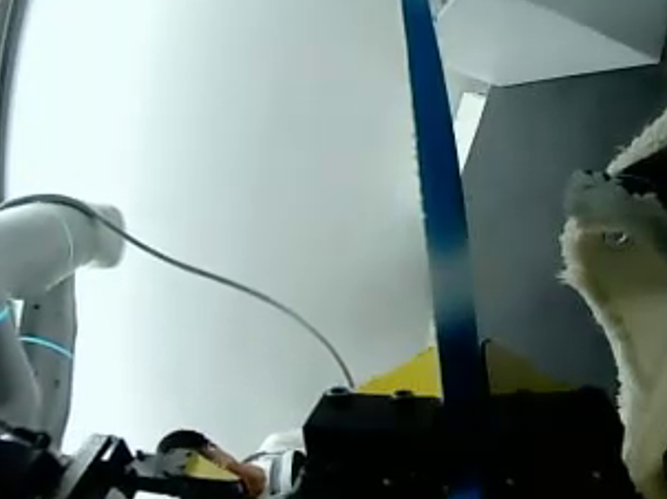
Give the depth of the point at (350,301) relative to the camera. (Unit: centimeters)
Approximately 170.2 cm.

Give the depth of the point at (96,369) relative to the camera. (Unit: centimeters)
Approximately 193.8 cm.

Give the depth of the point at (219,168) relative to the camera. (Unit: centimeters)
Approximately 156.0 cm.

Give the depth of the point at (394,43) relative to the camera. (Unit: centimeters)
Approximately 135.8 cm.

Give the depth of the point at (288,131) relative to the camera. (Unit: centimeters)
Approximately 149.3 cm.

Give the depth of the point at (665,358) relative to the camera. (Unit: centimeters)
Approximately 12.6 cm.

